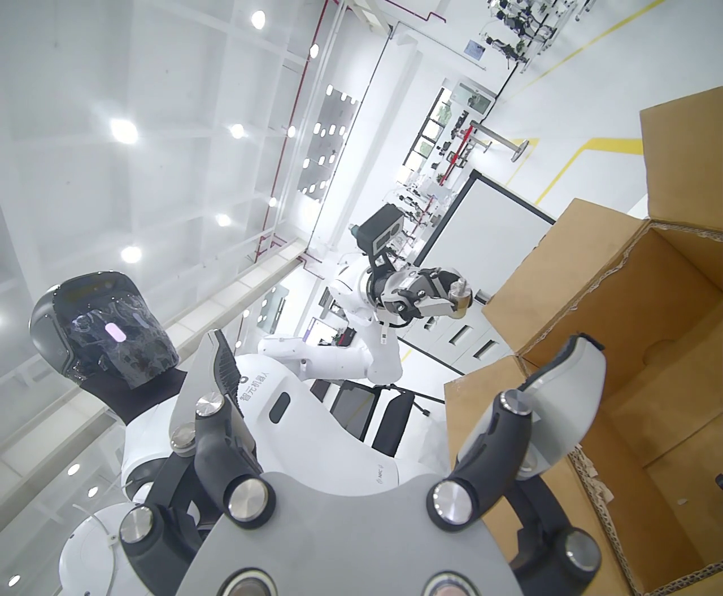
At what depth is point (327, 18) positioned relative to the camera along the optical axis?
14.470 feet

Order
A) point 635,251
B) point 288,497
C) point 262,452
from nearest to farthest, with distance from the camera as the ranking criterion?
1. point 288,497
2. point 635,251
3. point 262,452

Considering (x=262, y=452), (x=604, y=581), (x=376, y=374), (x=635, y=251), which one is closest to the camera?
(x=604, y=581)

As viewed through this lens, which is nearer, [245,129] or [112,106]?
[112,106]

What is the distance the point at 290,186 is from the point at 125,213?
9.828 feet

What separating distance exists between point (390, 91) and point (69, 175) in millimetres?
4885

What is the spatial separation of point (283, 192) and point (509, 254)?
5524 mm

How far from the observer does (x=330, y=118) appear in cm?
528.4

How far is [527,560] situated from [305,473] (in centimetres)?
42.4

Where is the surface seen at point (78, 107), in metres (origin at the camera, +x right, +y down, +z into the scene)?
(-2.681, -1.901, 2.434)

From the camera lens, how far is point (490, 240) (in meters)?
0.886

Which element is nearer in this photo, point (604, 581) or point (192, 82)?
point (604, 581)

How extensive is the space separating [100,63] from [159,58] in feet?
2.074

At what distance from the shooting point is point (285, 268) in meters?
5.893

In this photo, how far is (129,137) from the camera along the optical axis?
2.962m

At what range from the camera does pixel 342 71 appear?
4.922 meters

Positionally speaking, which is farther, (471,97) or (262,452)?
(471,97)

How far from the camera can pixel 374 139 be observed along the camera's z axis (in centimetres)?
524.7

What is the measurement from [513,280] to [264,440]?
482 millimetres

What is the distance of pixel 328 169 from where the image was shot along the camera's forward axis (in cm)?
567.7

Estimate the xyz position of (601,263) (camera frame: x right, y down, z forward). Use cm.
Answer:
(31.3, -4.9, 34.3)

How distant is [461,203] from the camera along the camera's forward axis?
0.849 m

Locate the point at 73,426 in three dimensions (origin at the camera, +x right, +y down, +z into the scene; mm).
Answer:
(-3079, 1342, 2894)
